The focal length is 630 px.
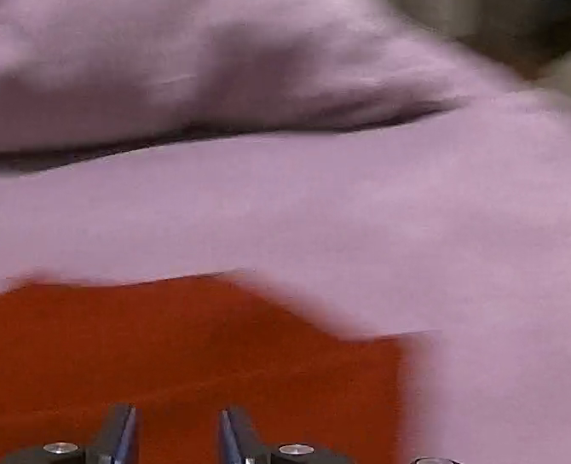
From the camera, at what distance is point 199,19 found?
0.474m

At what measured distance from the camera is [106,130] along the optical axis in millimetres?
477

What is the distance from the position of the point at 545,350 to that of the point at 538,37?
2.116 metres

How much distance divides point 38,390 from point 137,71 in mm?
298

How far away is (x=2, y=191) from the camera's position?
16.75 inches

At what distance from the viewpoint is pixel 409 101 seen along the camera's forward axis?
20.80 inches

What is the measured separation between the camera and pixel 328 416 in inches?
8.38

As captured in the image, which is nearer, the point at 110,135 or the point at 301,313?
the point at 301,313

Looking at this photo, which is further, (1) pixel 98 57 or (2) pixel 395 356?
(1) pixel 98 57

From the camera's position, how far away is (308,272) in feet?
1.047

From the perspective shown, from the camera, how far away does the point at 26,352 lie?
0.816ft

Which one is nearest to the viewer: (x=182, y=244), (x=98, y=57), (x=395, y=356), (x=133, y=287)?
(x=395, y=356)

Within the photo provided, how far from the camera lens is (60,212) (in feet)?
1.279

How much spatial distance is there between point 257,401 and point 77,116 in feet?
1.061

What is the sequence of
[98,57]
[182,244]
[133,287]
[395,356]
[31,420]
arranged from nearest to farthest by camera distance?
[31,420], [395,356], [133,287], [182,244], [98,57]

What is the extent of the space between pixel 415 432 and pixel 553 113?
0.462 m

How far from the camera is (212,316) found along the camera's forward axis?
257 mm

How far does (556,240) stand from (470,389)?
5.54 inches

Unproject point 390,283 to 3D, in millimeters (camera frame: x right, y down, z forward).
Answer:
(52, 25, 308)

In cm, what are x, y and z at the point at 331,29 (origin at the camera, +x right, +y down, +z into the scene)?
(4.1, -16.3, 49.7)

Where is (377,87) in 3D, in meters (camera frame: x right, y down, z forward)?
(0.078, -0.118, 0.511)

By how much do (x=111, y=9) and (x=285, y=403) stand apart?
1.161ft

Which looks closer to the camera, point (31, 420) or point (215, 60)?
point (31, 420)
